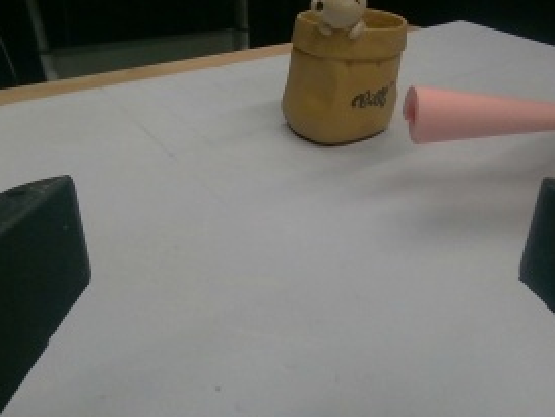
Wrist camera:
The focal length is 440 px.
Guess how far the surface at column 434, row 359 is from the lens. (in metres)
About 0.168 metres from the camera.
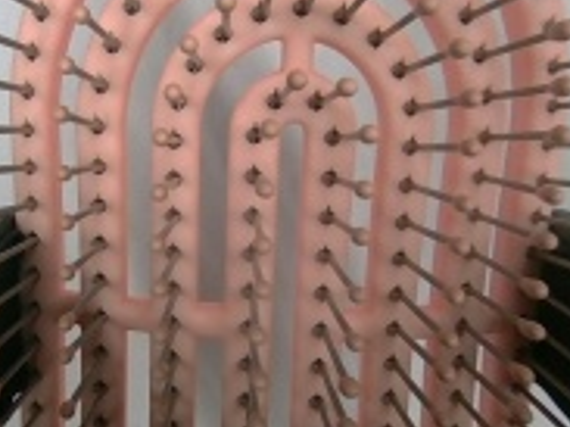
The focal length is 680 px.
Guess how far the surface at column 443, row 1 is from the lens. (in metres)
About 0.079 metres from the camera.
